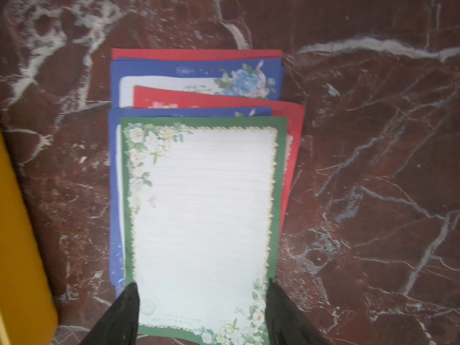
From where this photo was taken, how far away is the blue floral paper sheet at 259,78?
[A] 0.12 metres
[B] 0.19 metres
B

